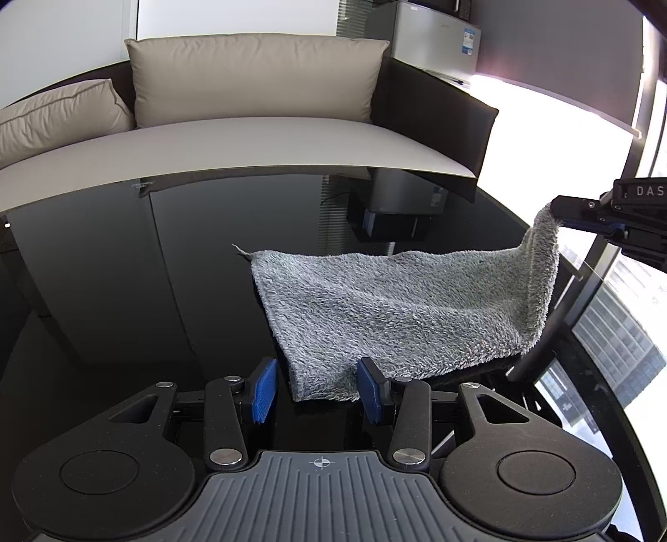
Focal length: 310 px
(1) I need to know: is pixel (187, 58) nearer the camera than pixel (506, 112) is?
Solution: yes
(2) For my depth test, please say which of pixel (440, 346) and pixel (195, 116) is the farther object.
Solution: I'd go with pixel (195, 116).
(3) Camera distance of pixel (513, 143)?
Solution: Roughly 116.4 cm from the viewpoint.
